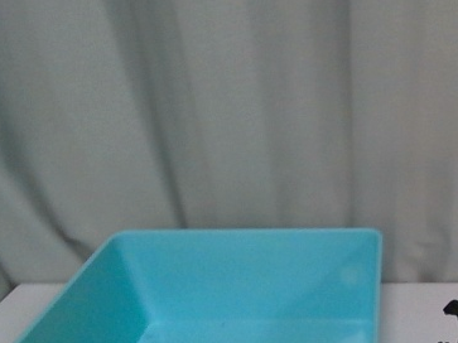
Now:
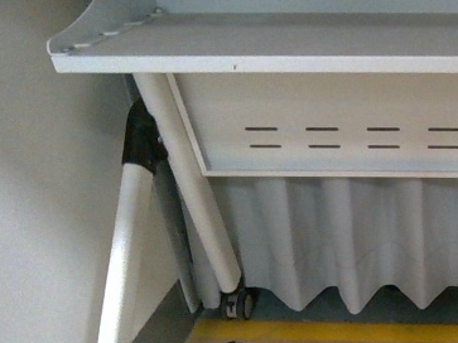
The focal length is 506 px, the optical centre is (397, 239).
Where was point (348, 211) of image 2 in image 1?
hidden
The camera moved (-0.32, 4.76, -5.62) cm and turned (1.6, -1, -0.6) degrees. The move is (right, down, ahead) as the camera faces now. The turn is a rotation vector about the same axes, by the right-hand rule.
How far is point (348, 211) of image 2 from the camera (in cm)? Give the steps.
In image 1: hidden, so can't triangulate
Depth by eye: about 80.8 cm
